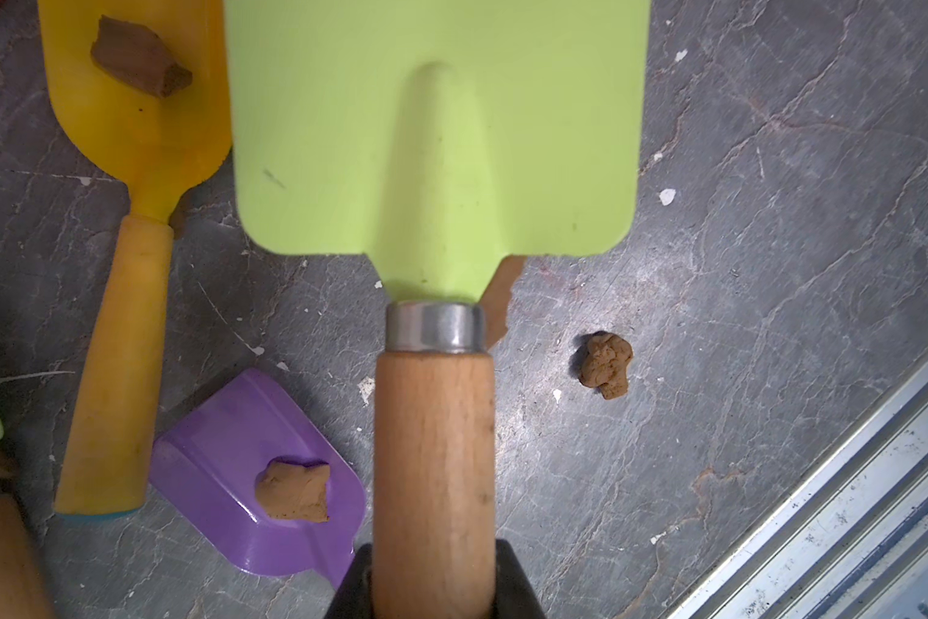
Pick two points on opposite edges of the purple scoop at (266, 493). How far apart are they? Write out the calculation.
Physical size ≈ 6.6 cm
Edges: (212, 545), (325, 438)
Apparent size = √((325 - 212)² + (545 - 438)²) = 156 px
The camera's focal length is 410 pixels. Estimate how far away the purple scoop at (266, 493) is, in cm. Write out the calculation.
Depth = focal length × physical size / apparent size = 410 × 6.6 / 156 = 17.3 cm
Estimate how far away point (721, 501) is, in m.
0.208
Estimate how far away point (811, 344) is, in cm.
19.9
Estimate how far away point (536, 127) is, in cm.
6.9
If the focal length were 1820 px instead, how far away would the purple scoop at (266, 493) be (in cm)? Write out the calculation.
Depth = focal length × physical size / apparent size = 1820 × 6.6 / 156 = 77.0 cm
